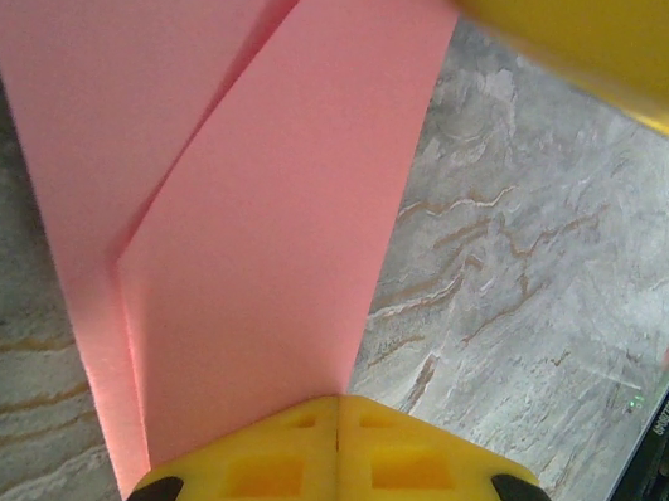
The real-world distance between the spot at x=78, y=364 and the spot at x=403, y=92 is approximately 6.6 cm.
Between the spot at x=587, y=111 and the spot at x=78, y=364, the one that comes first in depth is the spot at x=78, y=364.
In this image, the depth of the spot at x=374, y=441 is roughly 7.3 cm.
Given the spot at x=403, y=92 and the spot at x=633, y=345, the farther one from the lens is the spot at x=633, y=345.
